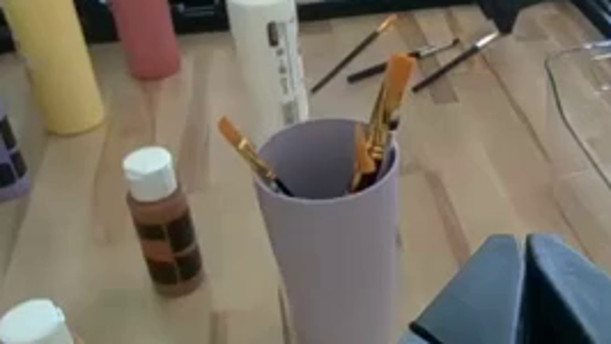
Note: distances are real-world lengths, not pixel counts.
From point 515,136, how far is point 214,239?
25.7cm

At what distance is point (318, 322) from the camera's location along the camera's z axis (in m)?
0.431

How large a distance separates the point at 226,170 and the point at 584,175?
28.4 centimetres

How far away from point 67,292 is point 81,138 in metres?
0.188

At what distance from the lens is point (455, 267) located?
0.498 metres

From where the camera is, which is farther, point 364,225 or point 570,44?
point 570,44

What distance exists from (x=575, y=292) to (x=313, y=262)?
1.054 ft

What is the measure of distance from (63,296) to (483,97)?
375mm

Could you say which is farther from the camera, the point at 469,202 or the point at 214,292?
the point at 469,202

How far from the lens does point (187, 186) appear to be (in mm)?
603

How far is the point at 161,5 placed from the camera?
0.720m

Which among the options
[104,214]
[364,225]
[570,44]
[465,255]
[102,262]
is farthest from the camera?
[570,44]

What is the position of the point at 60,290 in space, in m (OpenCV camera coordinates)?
(-0.153, 0.076, 0.528)

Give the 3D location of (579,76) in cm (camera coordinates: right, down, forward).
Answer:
(26.3, -9.2, 67.9)

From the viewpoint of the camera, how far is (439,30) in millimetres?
779

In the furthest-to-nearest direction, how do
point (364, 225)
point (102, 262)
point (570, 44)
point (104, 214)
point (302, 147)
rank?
point (570, 44), point (104, 214), point (102, 262), point (302, 147), point (364, 225)

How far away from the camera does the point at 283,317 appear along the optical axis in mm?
483

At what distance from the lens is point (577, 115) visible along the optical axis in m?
0.626

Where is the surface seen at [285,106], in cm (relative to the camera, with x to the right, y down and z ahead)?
(-1.2, -5.1, 58.7)

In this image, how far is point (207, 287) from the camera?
0.513 metres

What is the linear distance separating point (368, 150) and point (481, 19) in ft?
1.503

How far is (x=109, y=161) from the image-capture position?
0.644 meters

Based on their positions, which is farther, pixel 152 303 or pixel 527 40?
pixel 527 40
